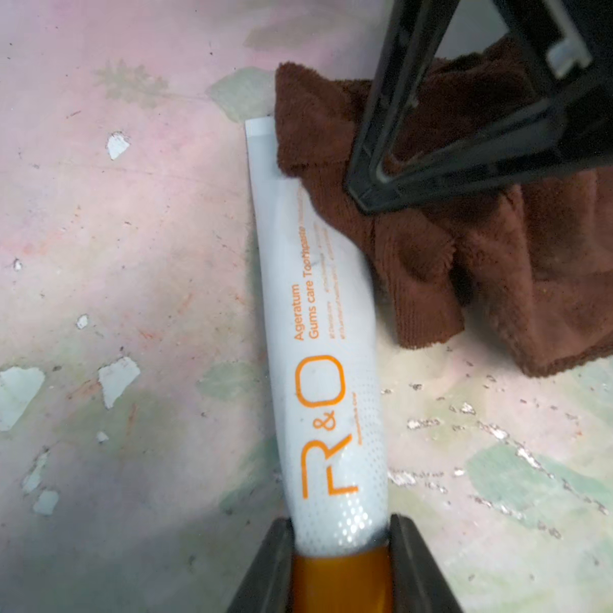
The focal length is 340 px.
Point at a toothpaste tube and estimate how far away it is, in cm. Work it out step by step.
Location: (318, 301)
Edges: (270, 369), (375, 359)
Apparent size = sqrt((375 - 270)**2 + (369 - 359)**2) = 105 px
Real size ~ 3.2 cm
Depth = focal length * real size / apparent size = 340 * 3.2 / 105 = 10.4 cm
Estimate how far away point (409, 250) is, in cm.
11.1
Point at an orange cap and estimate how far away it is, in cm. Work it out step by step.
Location: (346, 584)
Edges: (292, 579), (391, 579)
Apparent size = 391 - 292 = 99 px
Real size ~ 2.3 cm
Depth = focal length * real size / apparent size = 340 * 2.3 / 99 = 7.9 cm
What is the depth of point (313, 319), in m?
0.10
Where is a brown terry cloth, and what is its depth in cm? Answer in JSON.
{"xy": [567, 250], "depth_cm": 11.2}
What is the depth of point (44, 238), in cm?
13.2
